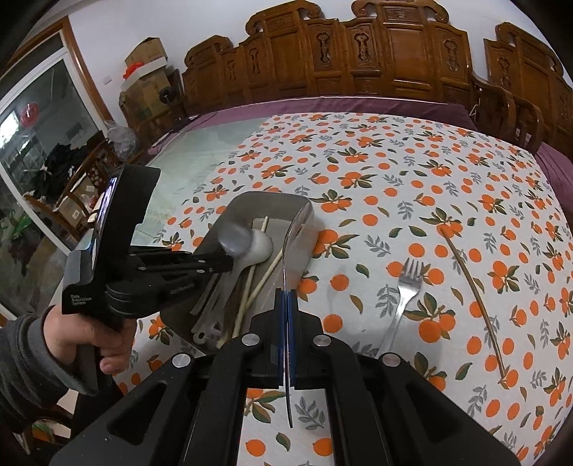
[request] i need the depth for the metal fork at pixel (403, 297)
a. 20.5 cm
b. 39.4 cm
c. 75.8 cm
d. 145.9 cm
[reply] a
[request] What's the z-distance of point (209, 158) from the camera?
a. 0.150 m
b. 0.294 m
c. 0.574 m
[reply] c
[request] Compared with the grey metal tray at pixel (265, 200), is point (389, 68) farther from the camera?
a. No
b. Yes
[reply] b
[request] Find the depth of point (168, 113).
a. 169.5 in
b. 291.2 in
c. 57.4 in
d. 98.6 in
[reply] c
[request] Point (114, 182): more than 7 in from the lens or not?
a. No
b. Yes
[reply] a
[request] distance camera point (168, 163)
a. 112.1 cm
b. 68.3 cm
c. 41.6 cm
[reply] b
